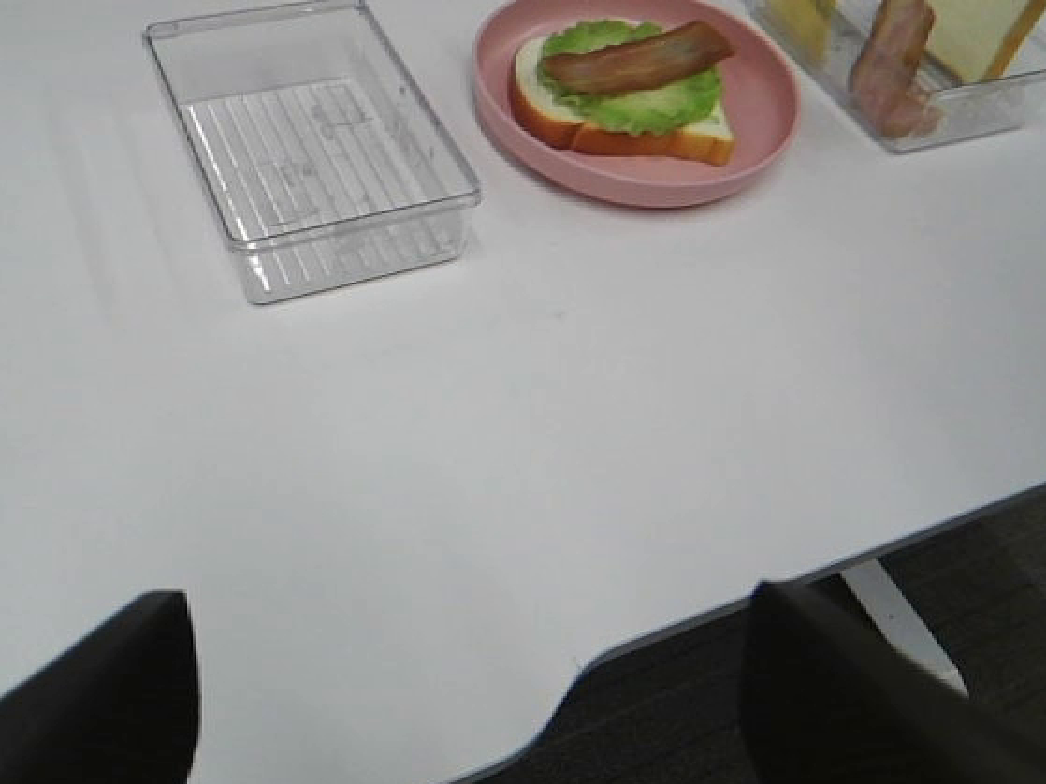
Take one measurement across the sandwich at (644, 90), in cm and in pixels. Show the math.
Actual size ≈ 13.2 cm
Opposite edges: (509, 85), (721, 94)
Size in the image = sqrt((721 - 509)^2 + (94 - 85)^2) = 212 px
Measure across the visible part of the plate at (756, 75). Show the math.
Actual size ≈ 20.2 cm
Opposite edges: (478, 103), (798, 103)
Size in the image = 798 - 478 = 320 px
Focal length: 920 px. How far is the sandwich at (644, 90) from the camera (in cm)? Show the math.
Distance = focal length * actual size / size in the image = 920 * 13.2 / 212 = 57.3 cm
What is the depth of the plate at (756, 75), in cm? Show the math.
Distance = focal length * actual size / size in the image = 920 * 20.2 / 320 = 58.1 cm
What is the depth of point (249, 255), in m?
0.447
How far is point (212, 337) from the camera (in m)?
0.464
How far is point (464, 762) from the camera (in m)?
0.354
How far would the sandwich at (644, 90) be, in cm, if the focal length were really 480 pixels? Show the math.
Distance = focal length * actual size / size in the image = 480 * 13.2 / 212 = 29.9 cm
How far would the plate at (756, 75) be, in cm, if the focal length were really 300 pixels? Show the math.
Distance = focal length * actual size / size in the image = 300 * 20.2 / 320 = 18.9 cm
